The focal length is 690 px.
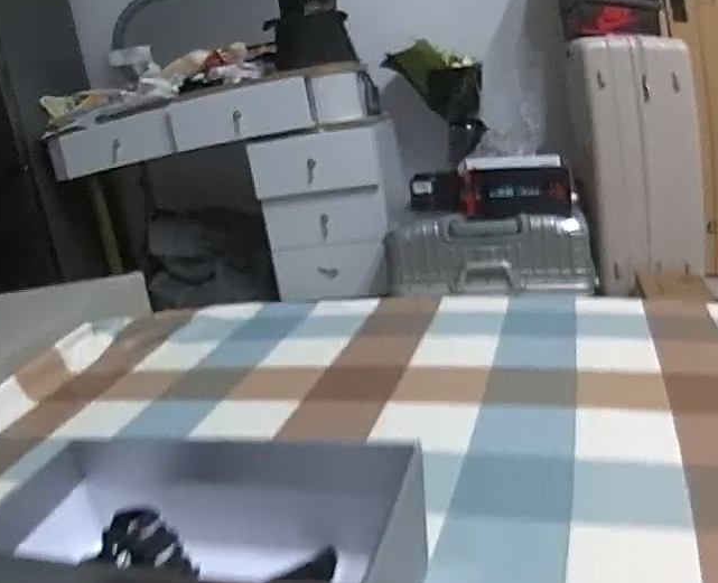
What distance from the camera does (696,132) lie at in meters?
1.553

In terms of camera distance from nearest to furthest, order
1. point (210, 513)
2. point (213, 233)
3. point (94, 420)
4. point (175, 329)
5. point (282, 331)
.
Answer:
point (210, 513) → point (94, 420) → point (282, 331) → point (175, 329) → point (213, 233)

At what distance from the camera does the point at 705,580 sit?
26.3cm

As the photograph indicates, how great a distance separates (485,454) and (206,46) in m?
2.079

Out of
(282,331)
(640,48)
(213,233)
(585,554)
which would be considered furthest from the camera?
(213,233)

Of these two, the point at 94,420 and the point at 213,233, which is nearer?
the point at 94,420

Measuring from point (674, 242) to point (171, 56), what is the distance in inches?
64.35

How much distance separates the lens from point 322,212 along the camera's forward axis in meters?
1.873

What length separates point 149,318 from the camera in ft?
2.408

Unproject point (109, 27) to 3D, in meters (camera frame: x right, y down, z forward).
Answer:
(-0.831, -1.003, 2.268)

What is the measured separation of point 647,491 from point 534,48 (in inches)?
77.74

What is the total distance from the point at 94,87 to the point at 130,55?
515mm

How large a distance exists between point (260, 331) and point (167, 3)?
74.33 inches

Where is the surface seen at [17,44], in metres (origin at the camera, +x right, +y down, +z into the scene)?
(-1.025, -0.864, 1.944)

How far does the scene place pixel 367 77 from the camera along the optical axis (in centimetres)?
191.6

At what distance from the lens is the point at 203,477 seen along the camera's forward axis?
12.41 inches

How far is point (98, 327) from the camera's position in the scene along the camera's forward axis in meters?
0.695

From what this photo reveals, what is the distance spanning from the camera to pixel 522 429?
0.415 meters

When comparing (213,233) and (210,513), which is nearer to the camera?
(210,513)

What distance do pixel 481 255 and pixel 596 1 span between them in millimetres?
781

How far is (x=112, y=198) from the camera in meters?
2.237

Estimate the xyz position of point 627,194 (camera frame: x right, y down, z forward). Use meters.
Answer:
(0.665, -0.271, 1.626)

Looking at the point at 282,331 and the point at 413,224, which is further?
the point at 413,224
